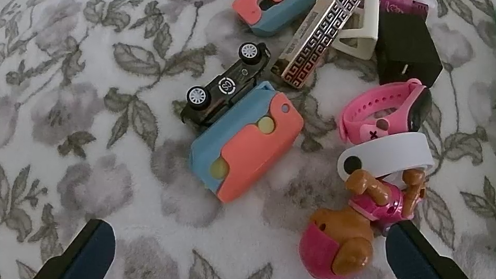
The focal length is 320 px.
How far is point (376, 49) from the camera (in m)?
0.216
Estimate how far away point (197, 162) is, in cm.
17.8
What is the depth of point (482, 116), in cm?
19.8
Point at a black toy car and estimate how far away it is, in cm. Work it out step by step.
Pixel: (207, 102)
Edges: (183, 121), (266, 48)
Apparent size = sqrt((266 - 183)**2 + (121 - 48)**2) = 111 px
Actual size ~ 7.1 cm
Depth = focal length * actual size / apparent size = 320 * 7.1 / 111 = 20.5 cm
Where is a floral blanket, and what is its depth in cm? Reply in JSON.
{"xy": [30, 119], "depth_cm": 24.1}
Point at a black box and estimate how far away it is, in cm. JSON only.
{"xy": [405, 48], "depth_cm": 19.5}
